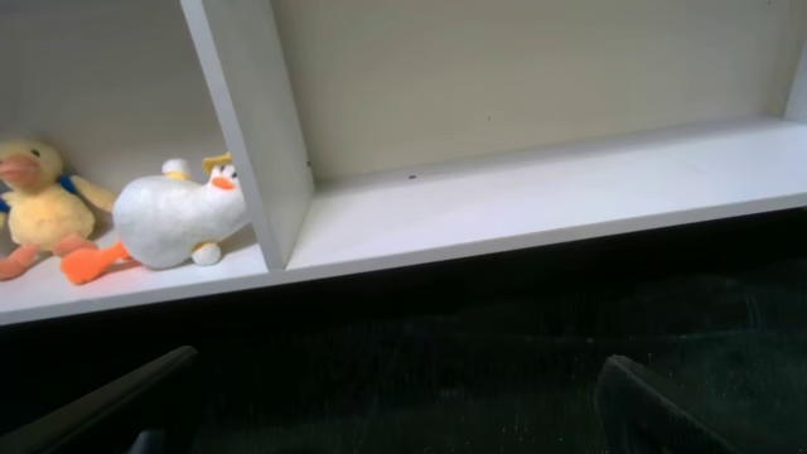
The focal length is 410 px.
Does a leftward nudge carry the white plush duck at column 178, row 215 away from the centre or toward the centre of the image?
away from the centre
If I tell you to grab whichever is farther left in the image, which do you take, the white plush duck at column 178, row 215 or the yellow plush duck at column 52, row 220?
the yellow plush duck
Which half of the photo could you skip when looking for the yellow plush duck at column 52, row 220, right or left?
right
